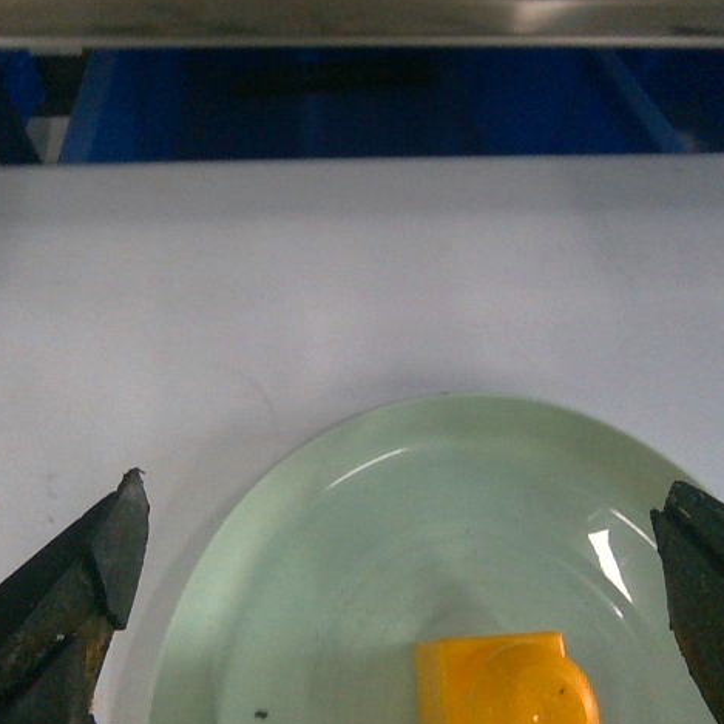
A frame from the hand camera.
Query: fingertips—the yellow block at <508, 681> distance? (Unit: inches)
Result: Looks like 2.0 inches.
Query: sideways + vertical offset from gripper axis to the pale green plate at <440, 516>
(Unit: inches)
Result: Move the gripper 0.9 inches to the right and 2.5 inches down.
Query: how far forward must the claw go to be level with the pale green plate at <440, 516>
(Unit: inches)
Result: 2.7 inches.
